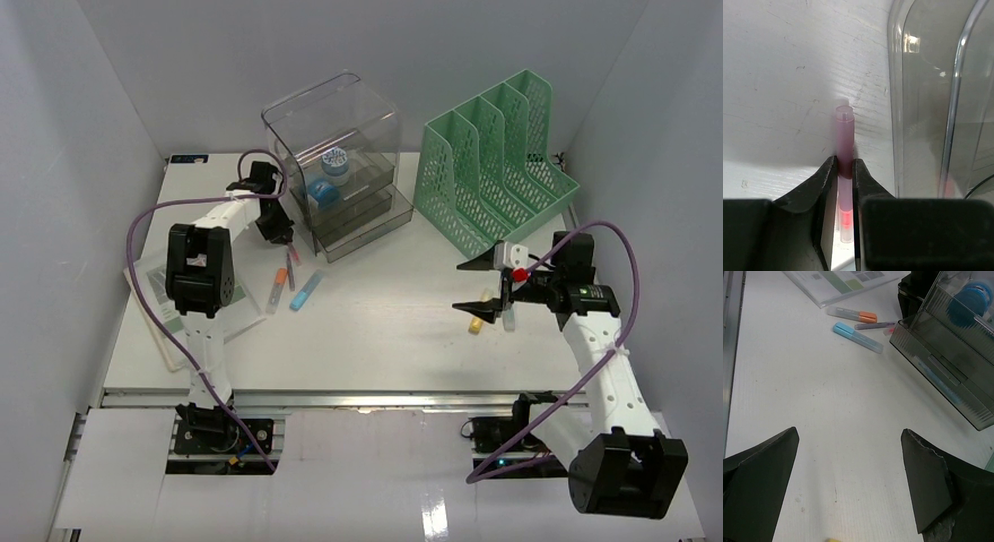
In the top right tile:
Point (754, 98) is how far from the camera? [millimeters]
Its depth is about 115 mm.

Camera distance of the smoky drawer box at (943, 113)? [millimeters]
The smoky drawer box at (943, 113) sits about 151 mm away.

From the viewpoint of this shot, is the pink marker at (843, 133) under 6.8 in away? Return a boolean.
true

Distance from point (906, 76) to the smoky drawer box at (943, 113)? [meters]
Just about 0.041 m.

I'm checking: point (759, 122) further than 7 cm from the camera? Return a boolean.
true

